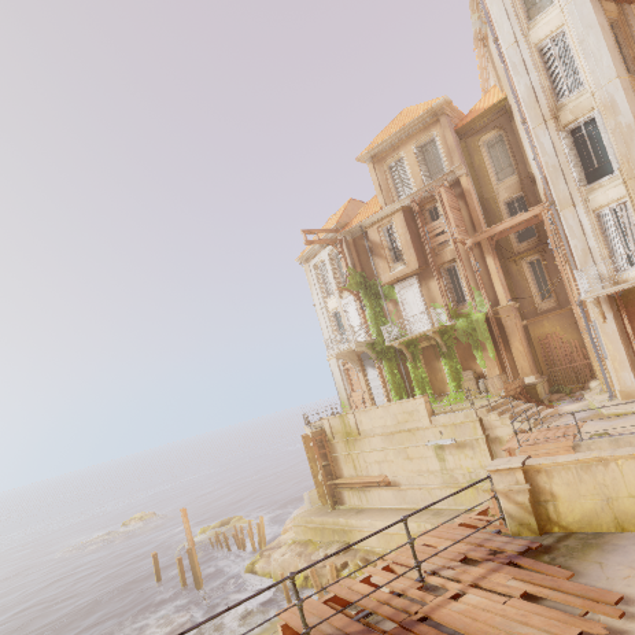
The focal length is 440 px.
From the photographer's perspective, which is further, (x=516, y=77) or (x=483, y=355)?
(x=483, y=355)

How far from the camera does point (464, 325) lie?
84.2 feet

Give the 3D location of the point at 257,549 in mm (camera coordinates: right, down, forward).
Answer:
(-5092, 19674, 35253)

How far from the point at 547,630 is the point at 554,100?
70.2ft

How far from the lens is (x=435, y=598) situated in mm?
5595

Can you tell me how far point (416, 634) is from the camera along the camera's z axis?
4931 millimetres

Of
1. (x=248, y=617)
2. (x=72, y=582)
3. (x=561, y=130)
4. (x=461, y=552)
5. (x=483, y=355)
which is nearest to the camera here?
(x=461, y=552)

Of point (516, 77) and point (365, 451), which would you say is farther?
point (365, 451)

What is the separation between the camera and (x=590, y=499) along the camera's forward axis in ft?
21.4

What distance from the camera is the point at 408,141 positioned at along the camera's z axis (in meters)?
28.2

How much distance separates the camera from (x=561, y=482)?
6.76m

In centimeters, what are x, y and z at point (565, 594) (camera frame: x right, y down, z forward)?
(294, 330, 493)

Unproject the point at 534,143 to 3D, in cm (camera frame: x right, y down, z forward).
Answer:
(972, -768, 2068)

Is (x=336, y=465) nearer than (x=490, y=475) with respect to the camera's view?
No

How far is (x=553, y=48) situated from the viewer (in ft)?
66.0

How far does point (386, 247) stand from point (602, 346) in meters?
14.1

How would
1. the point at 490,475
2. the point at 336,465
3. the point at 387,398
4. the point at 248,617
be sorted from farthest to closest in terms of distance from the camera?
1. the point at 387,398
2. the point at 336,465
3. the point at 248,617
4. the point at 490,475

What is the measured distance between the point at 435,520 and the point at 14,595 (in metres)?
46.4

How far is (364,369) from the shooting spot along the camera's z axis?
31572mm

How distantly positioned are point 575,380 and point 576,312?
4.44 metres

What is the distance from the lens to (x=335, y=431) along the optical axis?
88.7 feet

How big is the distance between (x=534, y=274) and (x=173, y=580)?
113ft

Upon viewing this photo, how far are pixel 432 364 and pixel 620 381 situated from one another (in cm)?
1084
